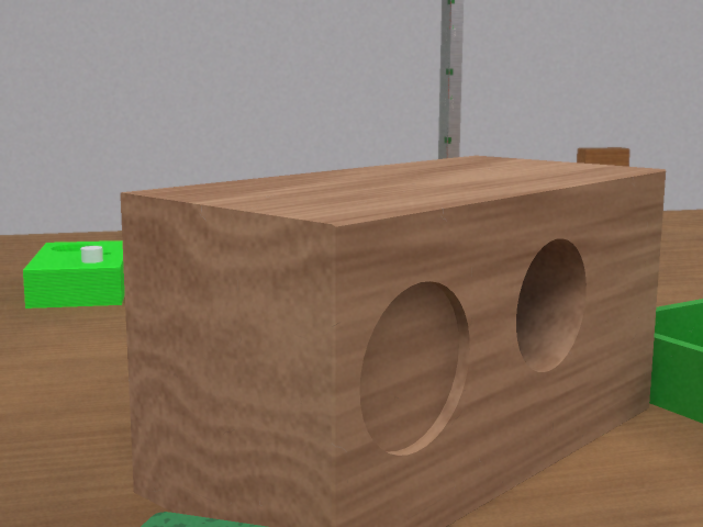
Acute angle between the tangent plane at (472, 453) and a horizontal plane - 90°
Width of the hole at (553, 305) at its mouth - 3.6 cm
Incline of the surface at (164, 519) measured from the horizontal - 0°
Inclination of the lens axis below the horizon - 11°
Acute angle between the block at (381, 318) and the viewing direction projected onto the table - 42°
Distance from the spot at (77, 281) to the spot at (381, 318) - 26.8 cm
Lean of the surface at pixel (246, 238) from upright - 0°
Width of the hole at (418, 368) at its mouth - 3.9 cm
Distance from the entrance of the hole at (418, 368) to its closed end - 0.3 cm
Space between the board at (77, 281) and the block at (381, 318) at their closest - 17.2 cm
